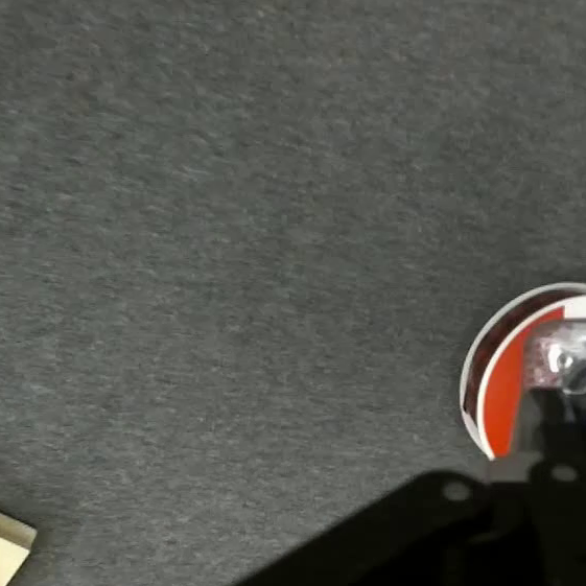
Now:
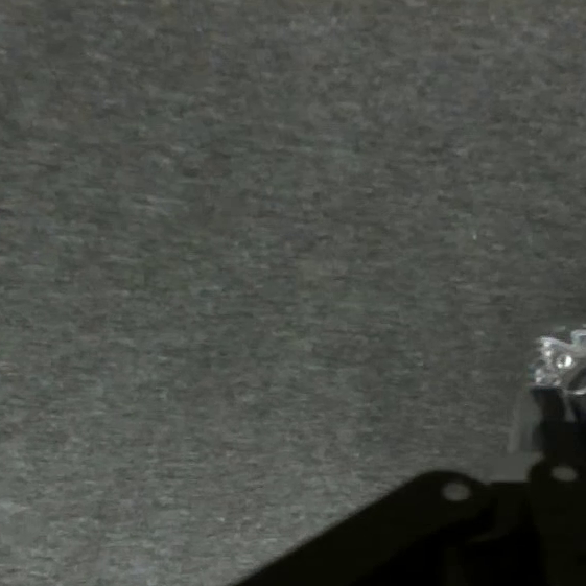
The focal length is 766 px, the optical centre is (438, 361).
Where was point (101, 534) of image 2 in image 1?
[105, 420]
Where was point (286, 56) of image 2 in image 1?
[301, 80]
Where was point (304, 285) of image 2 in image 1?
[290, 248]
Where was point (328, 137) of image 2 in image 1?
[323, 142]
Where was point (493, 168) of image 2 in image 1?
[439, 182]
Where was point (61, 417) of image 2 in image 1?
[90, 323]
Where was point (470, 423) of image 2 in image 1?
[399, 369]
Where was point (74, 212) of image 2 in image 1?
[128, 170]
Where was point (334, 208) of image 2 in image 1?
[321, 194]
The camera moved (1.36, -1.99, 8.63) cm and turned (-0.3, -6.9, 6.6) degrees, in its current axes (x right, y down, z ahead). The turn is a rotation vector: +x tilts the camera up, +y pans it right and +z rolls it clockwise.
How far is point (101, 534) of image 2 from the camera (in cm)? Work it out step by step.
Same point in image 1: (105, 420)
Lens distortion: small
Corrected for the turn = (105, 420) rotated by (0.3, 6.9, -6.6) degrees = (218, 445)
Shift in x = 218 - 101 = 117 px
Pixels from centre = 218 - 438 = -220 px
Depth = (focal length × move right - pixels from centre × move ahead) / shift = (766 × 1.36 - (-220) × 8.63) / 117 = (1041.76 - (-1898.6)) / 117 = 2940.36 / 117 = 25.1 cm
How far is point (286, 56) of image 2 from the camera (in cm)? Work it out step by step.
Same point in image 1: (301, 80)
Lens distortion: small
Corrected for the turn = (301, 80) rotated by (0.3, 6.9, -6.6) degrees = (363, 92)
Shift in x = 363 - 286 = 77 px
Pixels from centre = 363 - 438 = -75 px
Depth = (focal length × move right - pixels from centre × move ahead) / shift = (766 × 1.36 - (-75) × 8.63) / 77 = (1041.76 - (-647.25)) / 77 = 1689.01 / 77 = 21.9 cm
